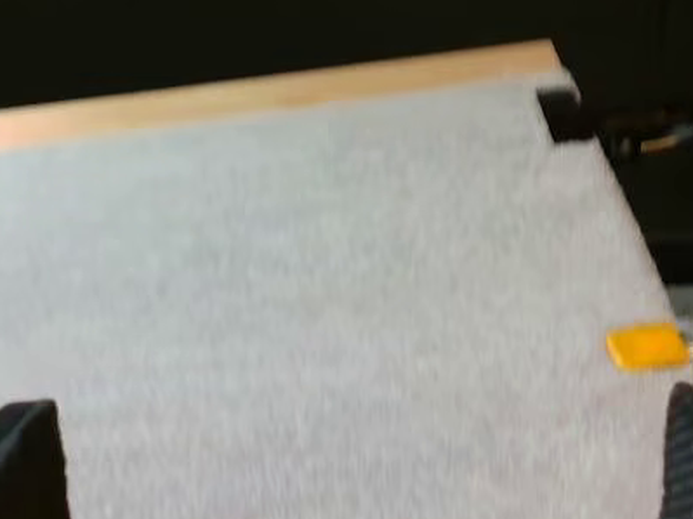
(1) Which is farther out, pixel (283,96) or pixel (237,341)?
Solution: pixel (283,96)
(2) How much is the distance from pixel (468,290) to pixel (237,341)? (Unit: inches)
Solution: 5.0 in
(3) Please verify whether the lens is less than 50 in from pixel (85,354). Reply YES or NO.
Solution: YES
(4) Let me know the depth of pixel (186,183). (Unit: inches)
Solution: 27.0 in
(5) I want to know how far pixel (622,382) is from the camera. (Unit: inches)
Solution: 20.1 in
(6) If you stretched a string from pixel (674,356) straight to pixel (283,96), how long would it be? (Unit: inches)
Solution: 14.2 in
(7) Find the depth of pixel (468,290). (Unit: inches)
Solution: 22.6 in
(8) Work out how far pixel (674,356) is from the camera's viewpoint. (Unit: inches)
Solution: 20.5 in
